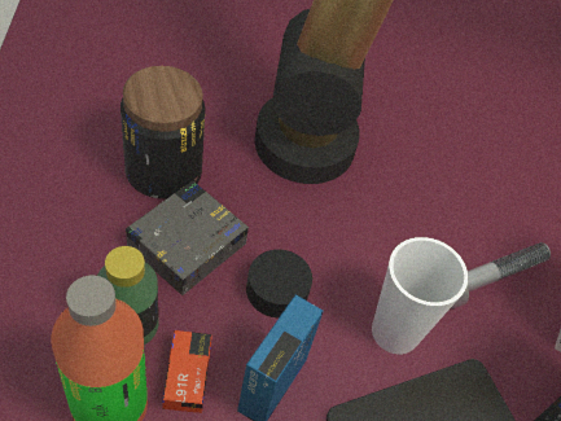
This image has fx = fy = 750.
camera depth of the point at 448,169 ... 82.6 cm.
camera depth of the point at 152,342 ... 66.1 cm.
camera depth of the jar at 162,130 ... 67.2 cm.
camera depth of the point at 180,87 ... 69.0 cm.
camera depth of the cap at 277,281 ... 68.3 cm.
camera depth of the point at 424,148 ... 84.0 cm.
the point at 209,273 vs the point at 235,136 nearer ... The point at 209,273.
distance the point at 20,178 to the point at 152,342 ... 22.4 cm.
